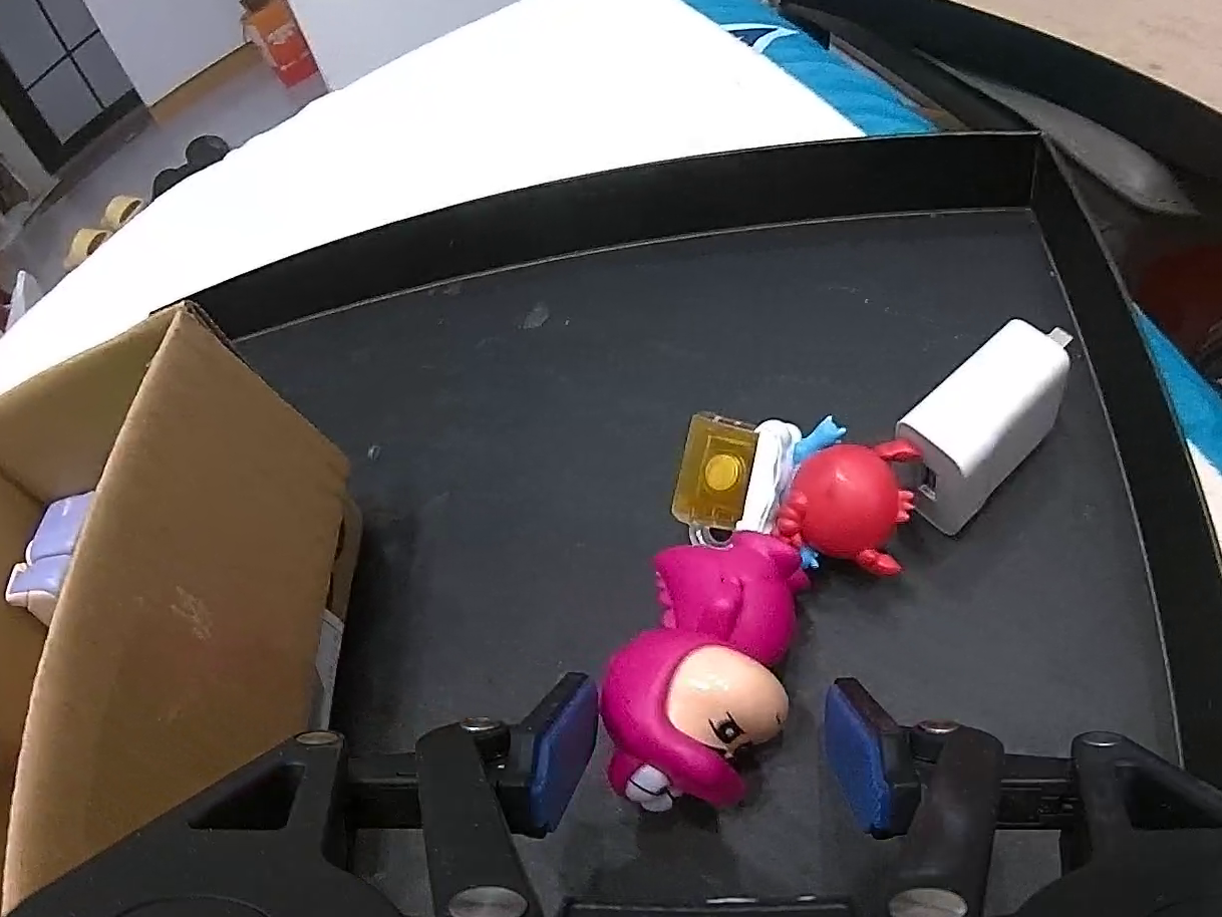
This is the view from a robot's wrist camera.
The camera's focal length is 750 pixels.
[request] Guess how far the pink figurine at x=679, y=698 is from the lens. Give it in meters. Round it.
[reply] 0.13 m
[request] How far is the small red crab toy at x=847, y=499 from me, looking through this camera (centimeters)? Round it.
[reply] 17 cm
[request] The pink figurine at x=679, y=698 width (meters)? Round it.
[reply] 0.03 m
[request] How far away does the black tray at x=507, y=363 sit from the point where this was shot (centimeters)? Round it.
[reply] 25 cm
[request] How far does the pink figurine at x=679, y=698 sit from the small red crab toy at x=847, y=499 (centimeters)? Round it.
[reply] 6 cm
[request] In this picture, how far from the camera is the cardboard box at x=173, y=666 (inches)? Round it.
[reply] 5 in
